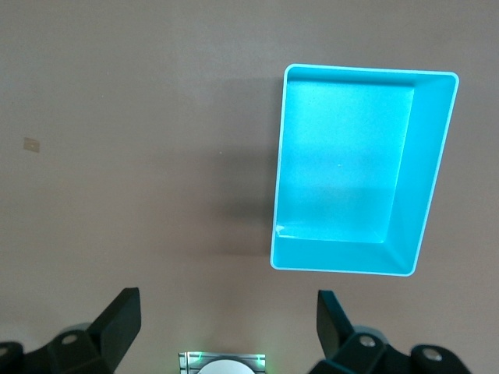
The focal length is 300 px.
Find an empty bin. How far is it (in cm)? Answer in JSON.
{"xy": [427, 179], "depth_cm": 46.4}
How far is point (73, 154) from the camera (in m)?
0.557
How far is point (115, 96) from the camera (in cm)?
52.6
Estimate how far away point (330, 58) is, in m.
0.499
